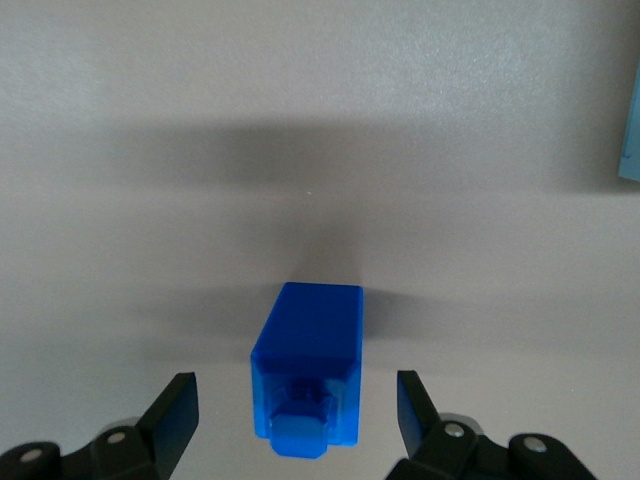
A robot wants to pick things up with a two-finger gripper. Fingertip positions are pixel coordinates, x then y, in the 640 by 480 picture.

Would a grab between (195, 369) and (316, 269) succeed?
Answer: No

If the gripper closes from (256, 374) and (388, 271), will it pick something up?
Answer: No

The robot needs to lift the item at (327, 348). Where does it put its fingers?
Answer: [[237, 376], [384, 386]]

